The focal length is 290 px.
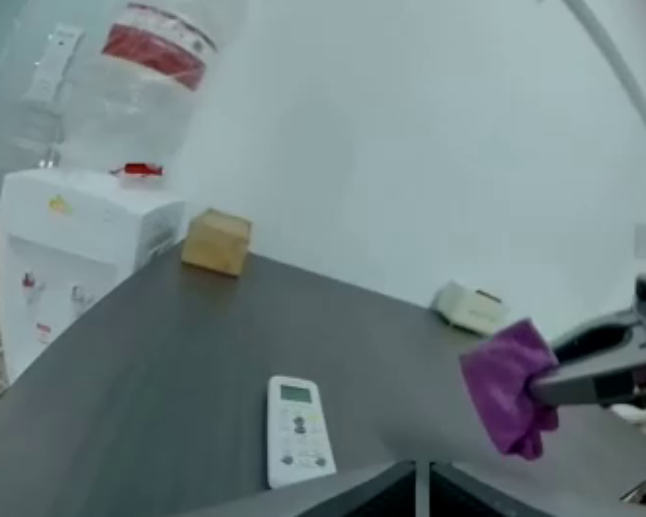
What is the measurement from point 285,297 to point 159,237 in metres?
0.296

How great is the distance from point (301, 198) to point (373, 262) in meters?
0.283

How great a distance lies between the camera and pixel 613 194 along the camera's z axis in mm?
988

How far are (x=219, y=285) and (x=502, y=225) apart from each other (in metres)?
0.924

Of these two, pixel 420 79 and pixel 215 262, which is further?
pixel 420 79

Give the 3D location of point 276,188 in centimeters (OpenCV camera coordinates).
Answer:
(-12.5, -18.5, 81.7)

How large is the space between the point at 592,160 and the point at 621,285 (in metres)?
0.849

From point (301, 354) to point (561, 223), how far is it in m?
1.194

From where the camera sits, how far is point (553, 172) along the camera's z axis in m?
0.919

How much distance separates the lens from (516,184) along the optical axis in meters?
0.910

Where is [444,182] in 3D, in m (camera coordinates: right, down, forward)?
(0.364, -0.252, 0.877)

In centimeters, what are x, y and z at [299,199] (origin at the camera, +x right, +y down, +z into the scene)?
(-6.5, -15.8, 83.4)

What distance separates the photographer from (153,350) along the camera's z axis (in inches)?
11.88

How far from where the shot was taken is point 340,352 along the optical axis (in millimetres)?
436

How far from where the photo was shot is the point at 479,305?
0.803m

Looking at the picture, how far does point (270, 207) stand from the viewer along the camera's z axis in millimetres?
827

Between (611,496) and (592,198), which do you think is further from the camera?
(592,198)

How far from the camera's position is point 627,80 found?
32.95 inches

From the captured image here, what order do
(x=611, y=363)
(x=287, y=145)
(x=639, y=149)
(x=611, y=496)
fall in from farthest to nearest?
(x=639, y=149)
(x=287, y=145)
(x=611, y=496)
(x=611, y=363)

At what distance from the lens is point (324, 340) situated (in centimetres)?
46.2

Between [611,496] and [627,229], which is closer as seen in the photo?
[611,496]

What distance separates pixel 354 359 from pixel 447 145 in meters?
0.743

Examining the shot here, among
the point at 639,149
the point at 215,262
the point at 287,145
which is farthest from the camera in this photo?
the point at 639,149
